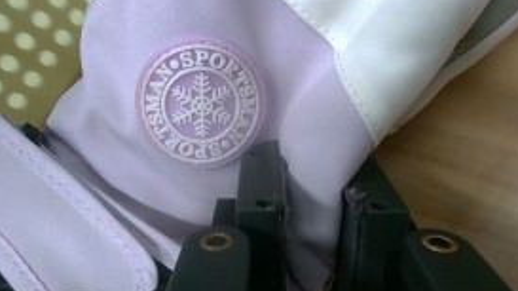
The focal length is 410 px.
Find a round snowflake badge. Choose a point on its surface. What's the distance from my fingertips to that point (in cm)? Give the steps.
Where the fingertips would meet: pixel (295, 183), depth ≈ 11.2 cm
Round snowflake badge: pixel (200, 103), depth ≈ 8.9 cm
Ahead = object depth - fingertip depth = 8.9 - 11.2 = -2.3 cm
Right of the fingertips ≈ -2.2 cm
Down from the fingertips ≈ -1.8 cm
Straight-line distance = √(ahead² + right² + down²) = √((-2.3)² + (-2.2)² + (-1.8)²) = 3.7 cm
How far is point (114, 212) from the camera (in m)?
0.091
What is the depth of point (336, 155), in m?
0.085
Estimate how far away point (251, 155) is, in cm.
9.0
